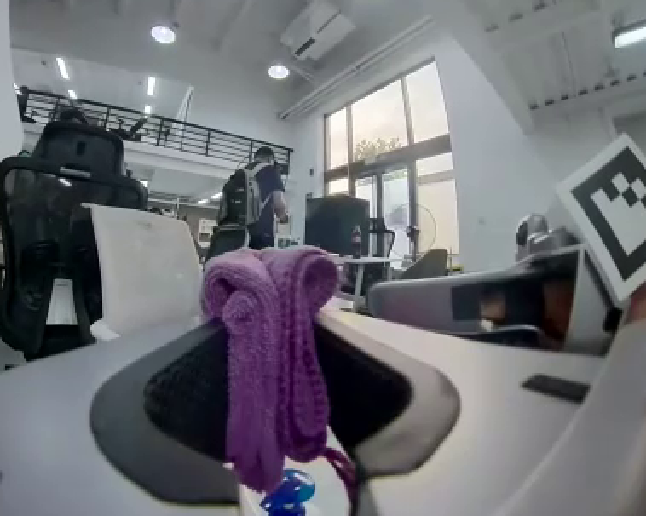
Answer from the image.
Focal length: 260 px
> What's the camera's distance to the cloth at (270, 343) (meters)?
0.09
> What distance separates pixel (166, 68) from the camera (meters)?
4.18
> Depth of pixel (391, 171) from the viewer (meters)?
5.19
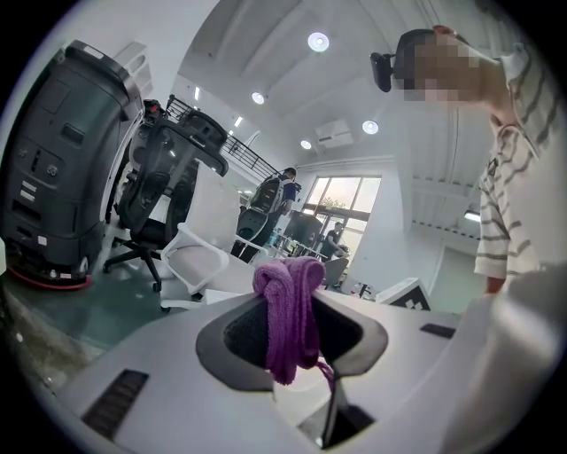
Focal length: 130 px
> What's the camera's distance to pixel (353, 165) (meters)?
5.09
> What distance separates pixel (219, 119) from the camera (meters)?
4.68
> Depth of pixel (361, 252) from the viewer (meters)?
3.80
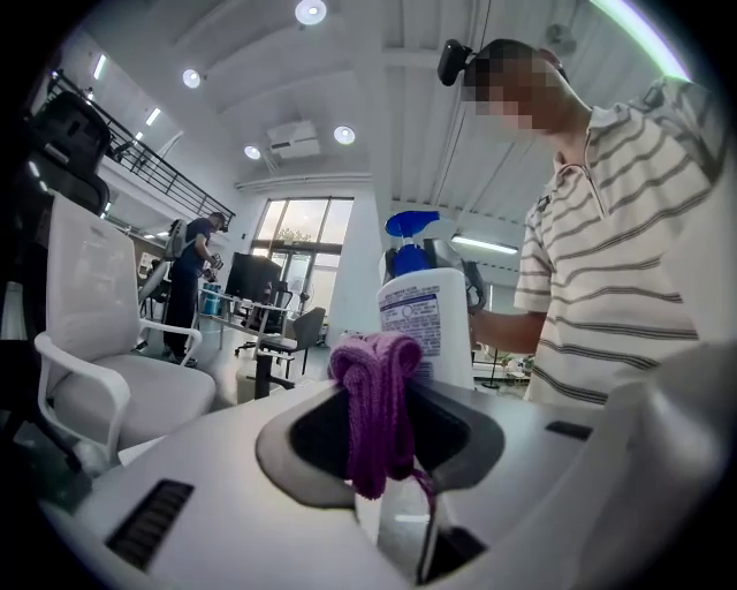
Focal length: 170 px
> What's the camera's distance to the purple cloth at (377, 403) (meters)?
0.08
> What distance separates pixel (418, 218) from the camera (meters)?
0.14
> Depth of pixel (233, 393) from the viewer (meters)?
1.10
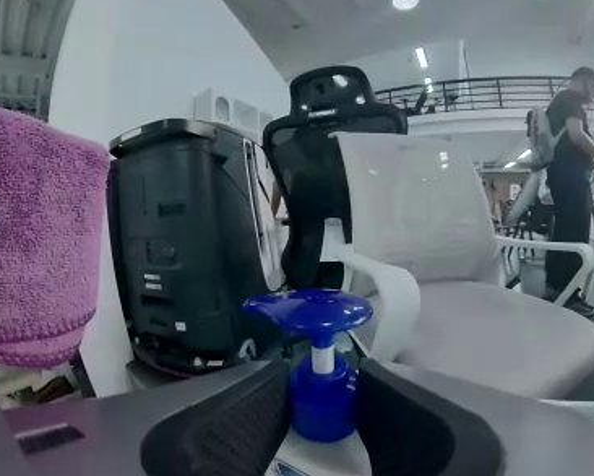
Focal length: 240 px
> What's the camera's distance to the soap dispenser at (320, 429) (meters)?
0.09
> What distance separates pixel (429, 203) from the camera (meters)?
0.61
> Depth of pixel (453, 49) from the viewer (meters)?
4.36
